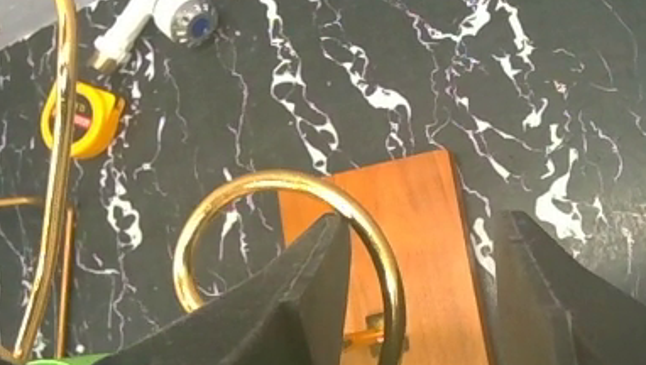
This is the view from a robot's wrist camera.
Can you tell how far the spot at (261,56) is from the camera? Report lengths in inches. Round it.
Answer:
Approximately 21 inches
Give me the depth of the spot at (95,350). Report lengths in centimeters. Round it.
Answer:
Approximately 57 centimeters
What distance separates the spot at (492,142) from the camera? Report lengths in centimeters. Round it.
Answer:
Approximately 47 centimeters
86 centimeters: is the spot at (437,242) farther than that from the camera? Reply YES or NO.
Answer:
NO
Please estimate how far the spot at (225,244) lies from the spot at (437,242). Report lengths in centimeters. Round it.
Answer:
Approximately 16 centimeters
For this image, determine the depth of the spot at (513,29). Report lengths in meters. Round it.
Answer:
Approximately 0.47 meters
